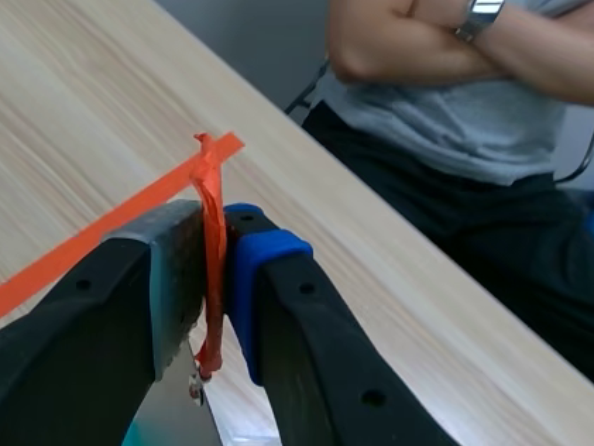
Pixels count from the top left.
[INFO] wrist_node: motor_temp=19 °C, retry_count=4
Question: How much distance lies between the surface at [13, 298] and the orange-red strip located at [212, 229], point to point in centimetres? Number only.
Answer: 30.9

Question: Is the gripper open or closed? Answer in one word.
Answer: Closed

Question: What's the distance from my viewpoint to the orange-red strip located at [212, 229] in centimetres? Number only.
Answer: 11.7

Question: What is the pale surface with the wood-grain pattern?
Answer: a table top

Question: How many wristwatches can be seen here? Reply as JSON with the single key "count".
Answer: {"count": 1}

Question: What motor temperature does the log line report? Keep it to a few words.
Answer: 19 °C

